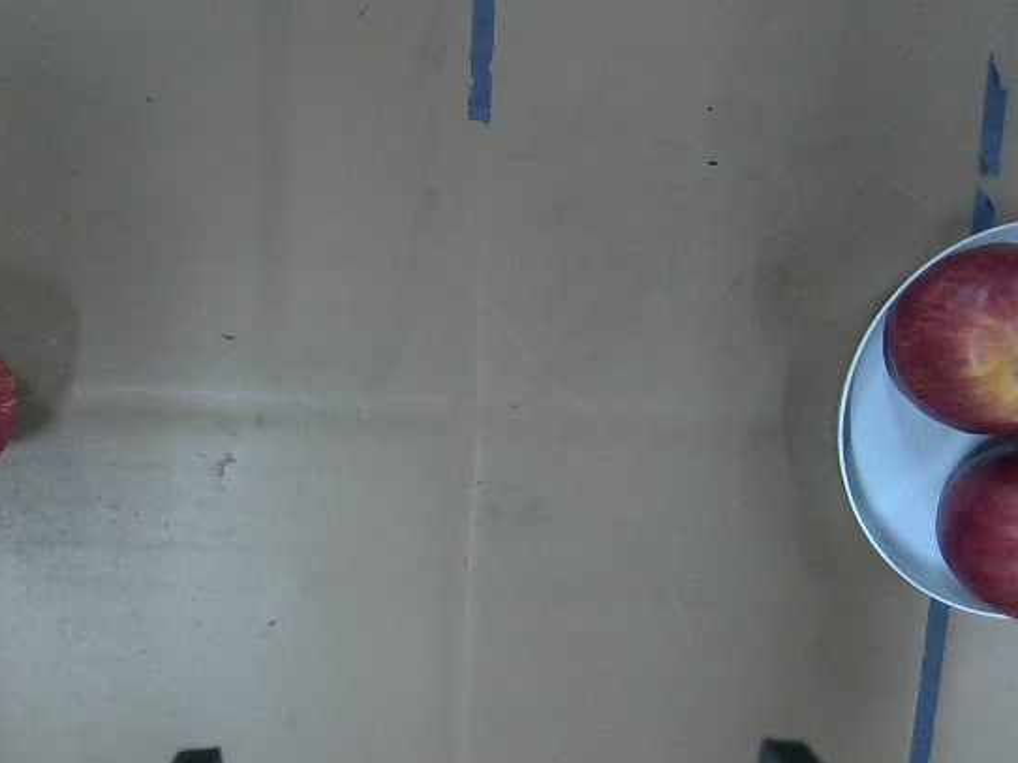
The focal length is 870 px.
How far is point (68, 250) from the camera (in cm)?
41.0
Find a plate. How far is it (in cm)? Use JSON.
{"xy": [898, 455], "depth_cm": 41.2}
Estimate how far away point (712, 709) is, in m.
0.439
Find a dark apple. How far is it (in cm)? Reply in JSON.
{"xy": [977, 502], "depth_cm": 38.2}
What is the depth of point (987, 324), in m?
0.340
